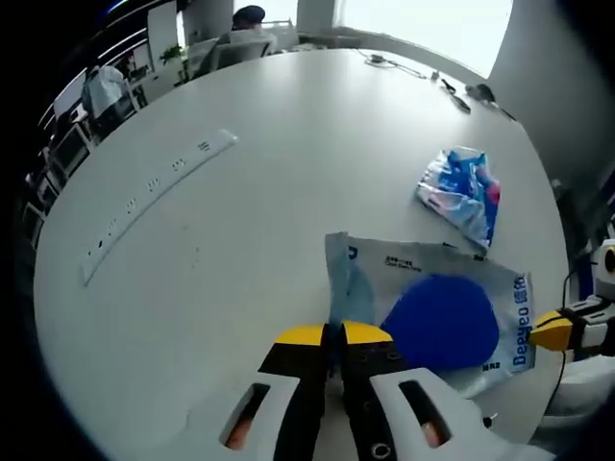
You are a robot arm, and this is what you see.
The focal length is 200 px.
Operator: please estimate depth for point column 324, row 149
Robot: approximately 228 mm
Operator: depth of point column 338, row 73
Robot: approximately 433 mm
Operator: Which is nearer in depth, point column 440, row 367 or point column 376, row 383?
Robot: point column 376, row 383
